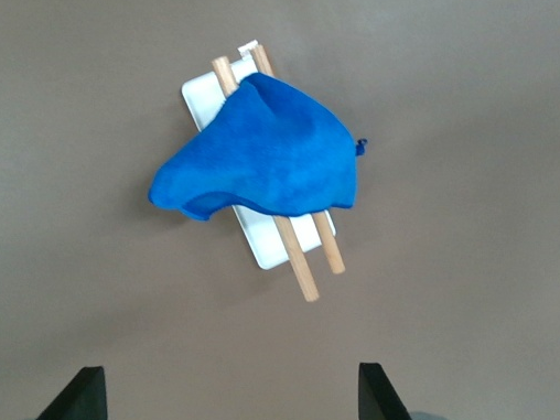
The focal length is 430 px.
[INFO] estimated 3D distance, the towel at (x=265, y=157) to the rack at (x=269, y=246) (inches): 7.5
[INFO] estimated 3D distance, the spot at (x=149, y=176) to the spot at (x=284, y=311) (inches): 9.4
[INFO] estimated 3D distance, the spot at (x=529, y=297) to the spot at (x=151, y=256) (inches): 21.2
[INFO] estimated 3D distance, the spot at (x=283, y=313) to the spot at (x=531, y=211) (inches): 14.8
[INFO] the towel at (x=265, y=157) compared to the rack at (x=269, y=246), nearer: towel
[INFO] the spot at (x=149, y=176) or the spot at (x=529, y=297) farther away: spot at (x=529, y=297)
[INFO] the spot at (x=246, y=122) camera range (inches): 13.9
